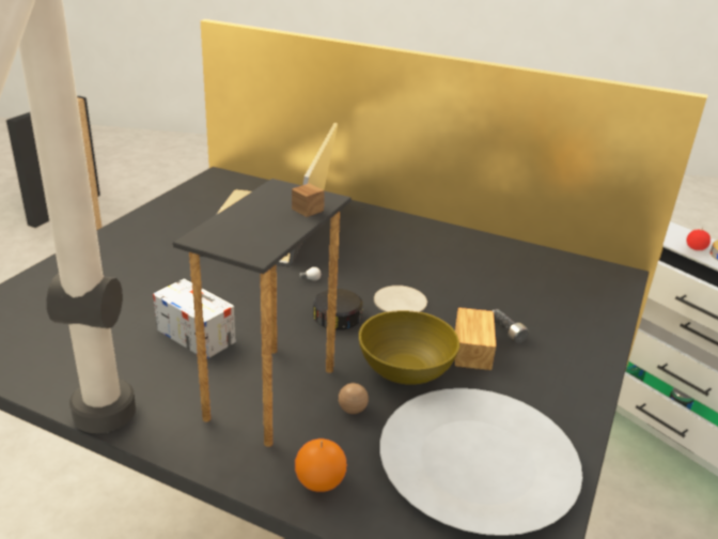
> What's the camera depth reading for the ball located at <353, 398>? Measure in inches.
39.6 inches.
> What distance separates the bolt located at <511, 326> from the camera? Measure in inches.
47.5 inches.
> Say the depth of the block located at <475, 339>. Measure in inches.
44.3 inches.
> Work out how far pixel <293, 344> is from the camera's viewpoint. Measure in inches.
45.9 inches.
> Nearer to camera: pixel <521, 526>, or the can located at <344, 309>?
Pixel <521, 526>.
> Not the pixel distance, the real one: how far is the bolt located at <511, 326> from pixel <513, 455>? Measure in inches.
11.2 inches.
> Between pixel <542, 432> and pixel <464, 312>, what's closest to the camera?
Pixel <542, 432>.
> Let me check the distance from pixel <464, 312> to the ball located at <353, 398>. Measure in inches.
11.1 inches.
